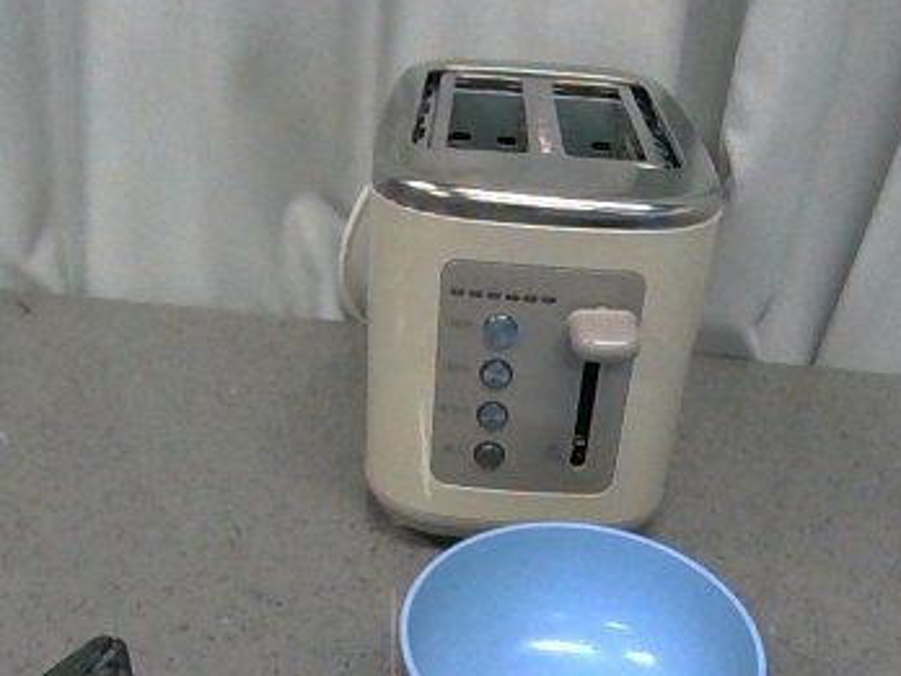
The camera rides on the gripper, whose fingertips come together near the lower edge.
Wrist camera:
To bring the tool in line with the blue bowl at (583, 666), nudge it right.
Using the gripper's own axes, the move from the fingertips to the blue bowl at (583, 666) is 1.8 inches right, 8.6 inches down and 10.3 inches forward.
